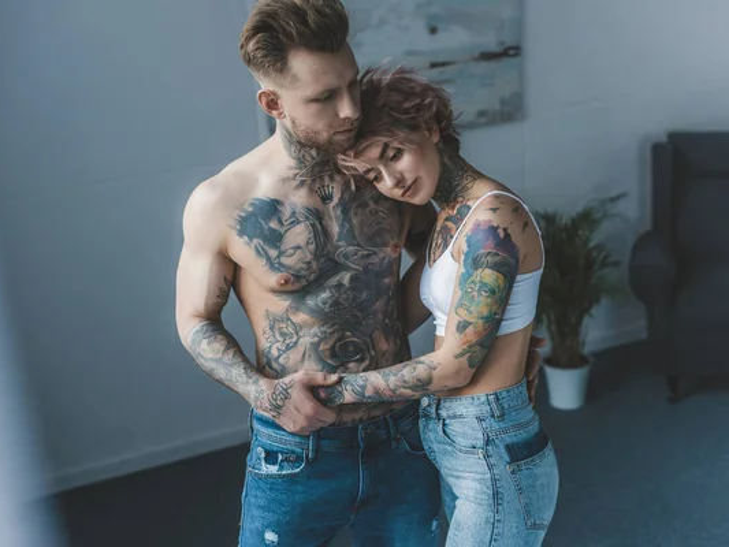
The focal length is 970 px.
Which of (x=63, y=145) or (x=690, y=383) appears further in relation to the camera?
(x=690, y=383)

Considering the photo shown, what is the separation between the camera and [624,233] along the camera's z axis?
176 inches

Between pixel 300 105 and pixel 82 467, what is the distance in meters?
2.36

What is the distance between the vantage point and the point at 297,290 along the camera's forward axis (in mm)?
1795

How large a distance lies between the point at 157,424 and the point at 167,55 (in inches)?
54.1

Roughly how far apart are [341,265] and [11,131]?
1.81 metres

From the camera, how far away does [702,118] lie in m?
4.51

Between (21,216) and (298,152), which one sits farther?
(21,216)

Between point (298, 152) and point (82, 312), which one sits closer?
point (298, 152)

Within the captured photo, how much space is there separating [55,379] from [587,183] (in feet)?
7.85

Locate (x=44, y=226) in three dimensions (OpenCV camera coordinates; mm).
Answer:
(-1088, -160, 3287)

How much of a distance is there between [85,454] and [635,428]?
82.0 inches

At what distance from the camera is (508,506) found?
66.0 inches

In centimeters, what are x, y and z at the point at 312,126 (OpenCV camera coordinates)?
(-9, -25, 167)

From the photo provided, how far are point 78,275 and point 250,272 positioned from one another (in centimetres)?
179

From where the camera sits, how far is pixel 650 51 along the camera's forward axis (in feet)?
14.2

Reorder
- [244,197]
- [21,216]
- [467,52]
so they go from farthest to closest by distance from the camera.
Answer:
1. [467,52]
2. [21,216]
3. [244,197]

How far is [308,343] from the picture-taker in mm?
1810

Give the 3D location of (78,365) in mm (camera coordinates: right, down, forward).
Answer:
(-1030, 333, 3486)

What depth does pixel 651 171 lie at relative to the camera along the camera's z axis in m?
4.22

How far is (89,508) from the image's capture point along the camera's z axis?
11.3 ft

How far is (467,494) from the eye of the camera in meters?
1.70

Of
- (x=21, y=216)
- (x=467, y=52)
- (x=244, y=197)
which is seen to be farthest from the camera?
(x=467, y=52)
